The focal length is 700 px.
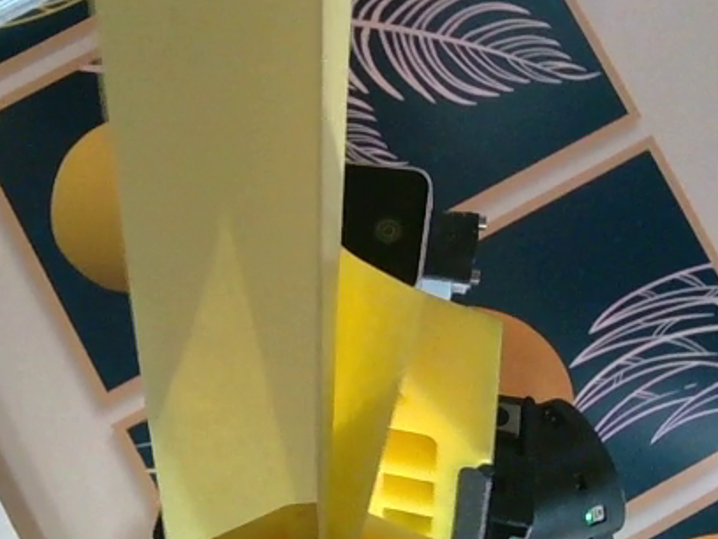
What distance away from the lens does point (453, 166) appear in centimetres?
72.7

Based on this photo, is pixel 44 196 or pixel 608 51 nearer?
pixel 44 196

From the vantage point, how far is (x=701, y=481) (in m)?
0.75

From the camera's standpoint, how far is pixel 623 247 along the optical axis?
74.6cm

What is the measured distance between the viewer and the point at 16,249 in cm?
68.2

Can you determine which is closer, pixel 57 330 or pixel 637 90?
pixel 57 330

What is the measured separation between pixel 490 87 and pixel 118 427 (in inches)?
20.26

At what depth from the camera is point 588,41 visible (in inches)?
29.73

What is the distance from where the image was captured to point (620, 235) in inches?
29.40

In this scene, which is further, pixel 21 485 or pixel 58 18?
pixel 58 18

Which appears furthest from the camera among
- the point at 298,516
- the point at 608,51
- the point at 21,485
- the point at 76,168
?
the point at 608,51

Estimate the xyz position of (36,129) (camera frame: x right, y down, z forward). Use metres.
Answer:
(-0.335, -0.145, 0.699)

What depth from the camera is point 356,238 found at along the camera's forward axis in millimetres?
227

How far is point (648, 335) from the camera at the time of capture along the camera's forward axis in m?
0.75

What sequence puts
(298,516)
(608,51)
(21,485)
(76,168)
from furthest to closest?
(608,51) > (76,168) > (21,485) > (298,516)

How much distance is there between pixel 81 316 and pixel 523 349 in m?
0.45

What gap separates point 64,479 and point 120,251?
0.774ft

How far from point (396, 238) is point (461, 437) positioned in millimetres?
100

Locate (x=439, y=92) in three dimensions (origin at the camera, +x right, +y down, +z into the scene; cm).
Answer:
(8.1, -18.2, 73.1)

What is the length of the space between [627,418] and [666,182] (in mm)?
250

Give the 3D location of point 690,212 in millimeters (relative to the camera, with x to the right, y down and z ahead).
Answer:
(346, -60, 758)

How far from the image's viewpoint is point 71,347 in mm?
680

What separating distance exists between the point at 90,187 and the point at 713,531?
743 millimetres
